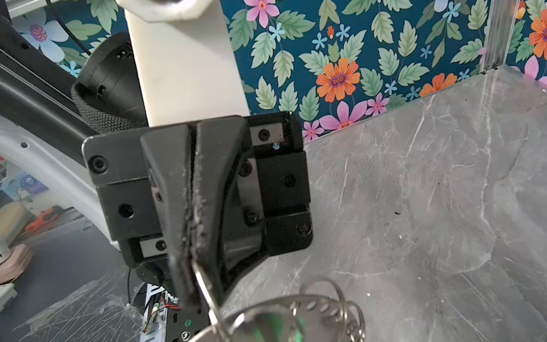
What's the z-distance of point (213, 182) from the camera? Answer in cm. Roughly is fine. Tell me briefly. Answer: 10 centimeters, roughly.
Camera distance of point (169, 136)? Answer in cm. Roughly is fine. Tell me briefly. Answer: 13 centimeters.
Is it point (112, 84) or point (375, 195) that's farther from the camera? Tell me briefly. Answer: Point (375, 195).
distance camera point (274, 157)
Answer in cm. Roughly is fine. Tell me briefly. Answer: 16 centimeters from the camera.
